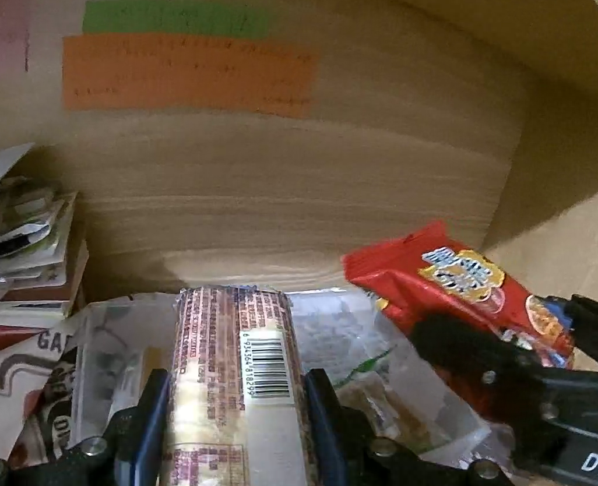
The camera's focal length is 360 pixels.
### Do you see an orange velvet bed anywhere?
No.

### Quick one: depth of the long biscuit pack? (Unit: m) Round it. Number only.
0.09

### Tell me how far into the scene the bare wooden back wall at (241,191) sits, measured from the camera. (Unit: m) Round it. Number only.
0.32

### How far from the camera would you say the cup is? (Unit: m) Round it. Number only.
Not in this picture.

